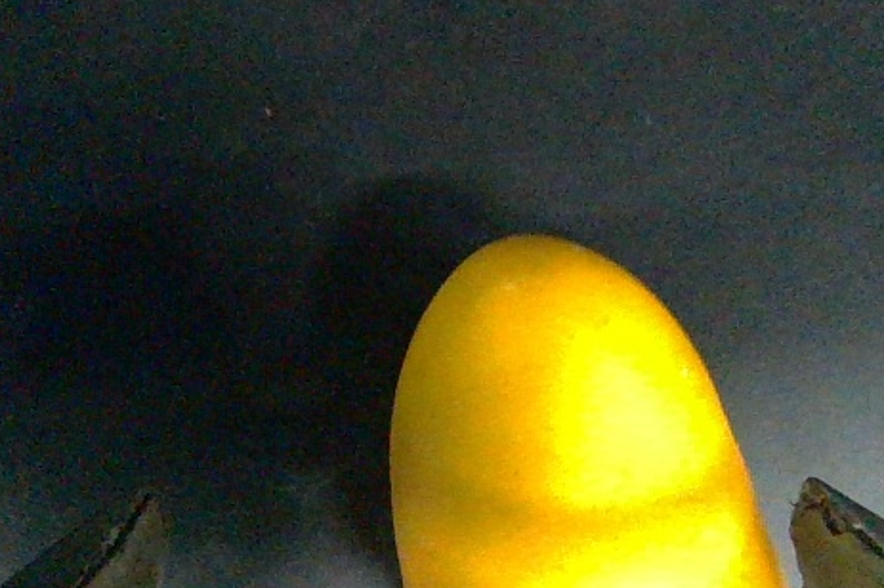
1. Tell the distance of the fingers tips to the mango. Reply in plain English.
That's about 17 mm.
